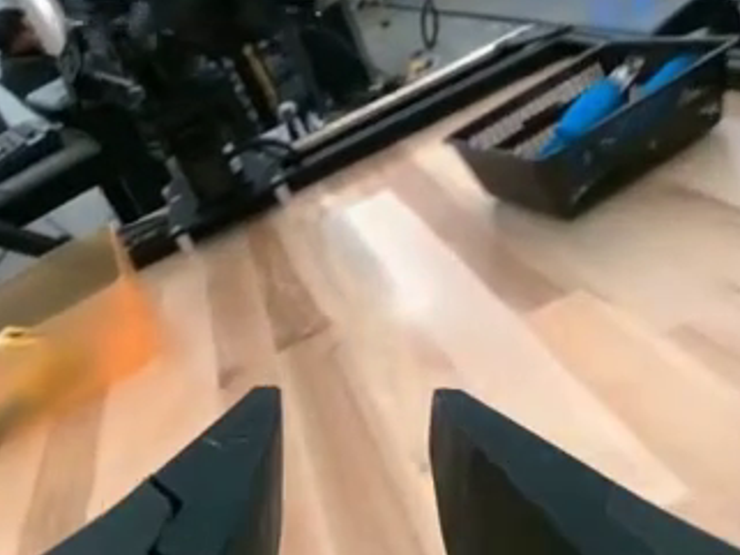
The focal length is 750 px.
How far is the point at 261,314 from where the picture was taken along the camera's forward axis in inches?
21.15

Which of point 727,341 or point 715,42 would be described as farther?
point 715,42

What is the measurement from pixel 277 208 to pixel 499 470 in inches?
26.17

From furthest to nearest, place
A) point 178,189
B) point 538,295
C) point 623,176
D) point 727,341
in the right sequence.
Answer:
point 178,189, point 623,176, point 538,295, point 727,341

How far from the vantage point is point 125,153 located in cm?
115.9

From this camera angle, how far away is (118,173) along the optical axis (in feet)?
3.837

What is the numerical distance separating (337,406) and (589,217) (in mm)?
200

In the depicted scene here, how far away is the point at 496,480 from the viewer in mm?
79

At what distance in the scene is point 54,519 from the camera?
16.11 inches

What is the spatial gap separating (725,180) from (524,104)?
15.4 cm

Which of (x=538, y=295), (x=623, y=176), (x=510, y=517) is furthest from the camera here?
(x=623, y=176)

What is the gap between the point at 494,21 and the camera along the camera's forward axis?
478.2 cm

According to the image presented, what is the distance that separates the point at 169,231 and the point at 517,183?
0.384 m

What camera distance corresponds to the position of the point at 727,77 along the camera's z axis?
0.501 m

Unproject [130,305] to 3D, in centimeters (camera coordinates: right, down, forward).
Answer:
(-17.5, 2.0, 52.8)

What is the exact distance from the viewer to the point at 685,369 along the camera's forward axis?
33.5 cm

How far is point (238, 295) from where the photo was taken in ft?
1.912

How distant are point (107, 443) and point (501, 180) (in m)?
0.311

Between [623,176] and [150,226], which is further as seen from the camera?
[150,226]

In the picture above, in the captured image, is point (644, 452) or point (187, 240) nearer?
point (644, 452)

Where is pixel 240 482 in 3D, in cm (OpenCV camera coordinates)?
(-1.3, 2.0, 7.3)

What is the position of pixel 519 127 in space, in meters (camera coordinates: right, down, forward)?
(0.106, -0.108, 0.556)

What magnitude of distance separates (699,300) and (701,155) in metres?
0.157
